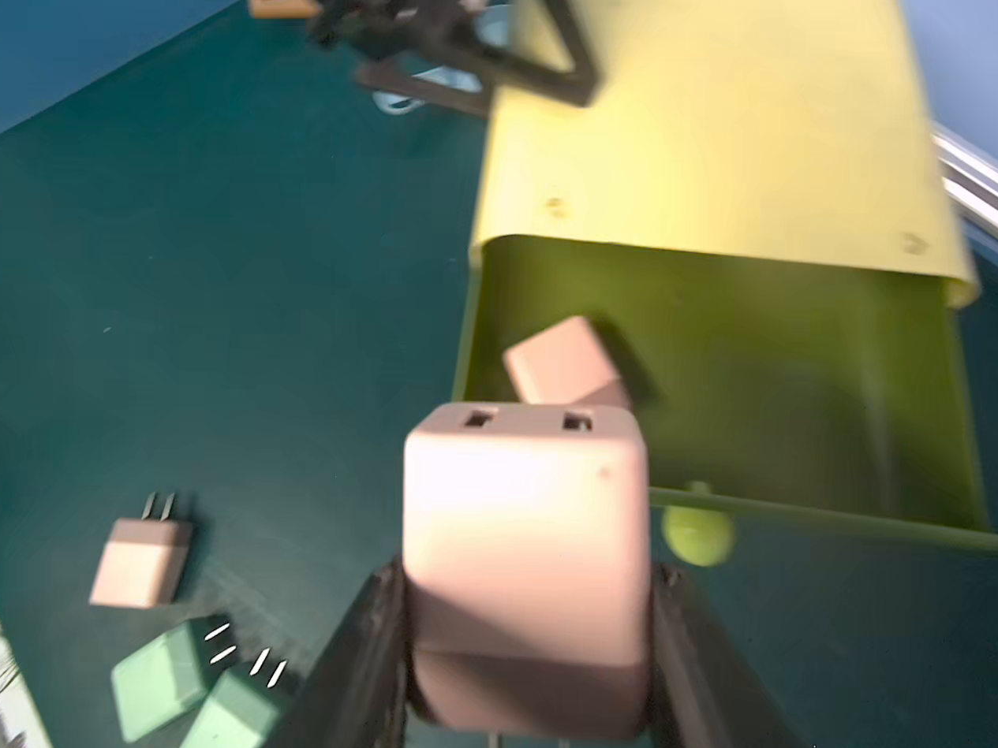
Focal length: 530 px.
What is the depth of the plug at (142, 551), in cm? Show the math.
Actual size ≈ 4.8 cm
Opposite edges: (108, 541), (183, 564)
Size in pixels = √((183 − 108)² + (564 − 541)²) = 78 px
Depth = focal length × actual size ÷ size in pixels = 530 × 4.8 ÷ 78 = 32.6 cm
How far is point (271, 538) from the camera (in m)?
0.364
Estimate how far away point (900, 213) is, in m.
0.213
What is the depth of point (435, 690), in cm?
8.5
